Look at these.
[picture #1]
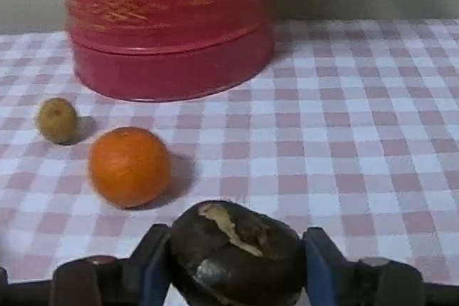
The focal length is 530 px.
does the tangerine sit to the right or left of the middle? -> left
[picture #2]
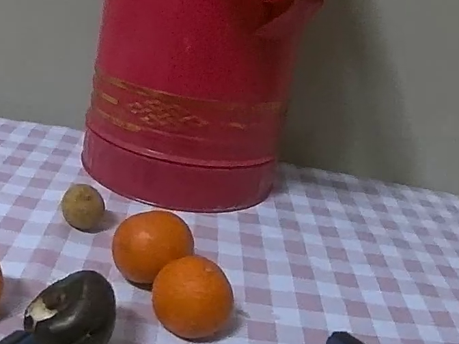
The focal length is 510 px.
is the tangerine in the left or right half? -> left
